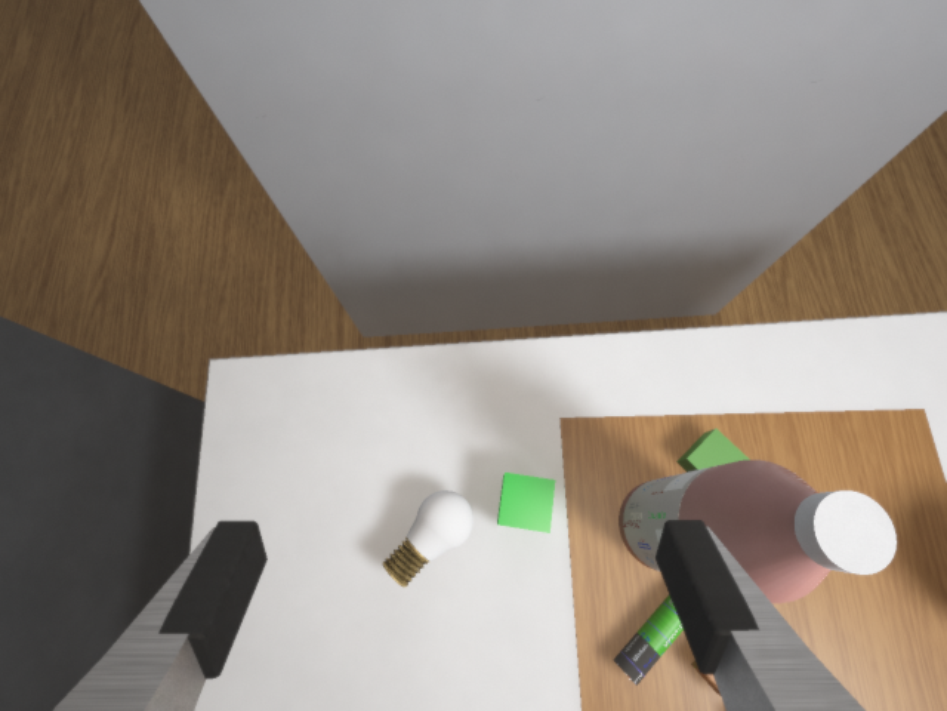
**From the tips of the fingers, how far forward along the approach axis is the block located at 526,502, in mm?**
Only counting the approach direction, the block located at 526,502 is forward of the fingertip plane by 202 millimeters.

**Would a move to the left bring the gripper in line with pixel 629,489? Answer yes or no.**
No.

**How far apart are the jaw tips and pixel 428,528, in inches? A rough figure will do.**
The distance from the fingertips to pixel 428,528 is 11 inches.

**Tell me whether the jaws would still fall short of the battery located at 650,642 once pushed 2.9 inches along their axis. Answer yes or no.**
Yes.

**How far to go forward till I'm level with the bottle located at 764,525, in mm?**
The axial distance from the jaws to the bottle located at 764,525 is 87 millimeters.

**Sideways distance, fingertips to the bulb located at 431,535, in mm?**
In the left-right direction, the bulb located at 431,535 is displaced from the claw by 26 millimeters to the left.

